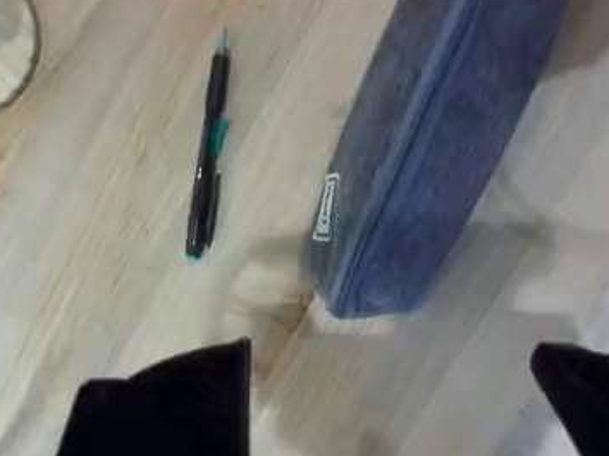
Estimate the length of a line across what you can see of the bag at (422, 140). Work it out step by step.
Physical size ≈ 8.2 cm
Opposite edges: (352, 108), (491, 173)
Size in pixels = √((491 − 352)² + (173 − 108)²) = 153 px
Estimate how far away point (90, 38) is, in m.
0.421
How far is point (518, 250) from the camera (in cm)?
36.8
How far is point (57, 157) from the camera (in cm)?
42.7
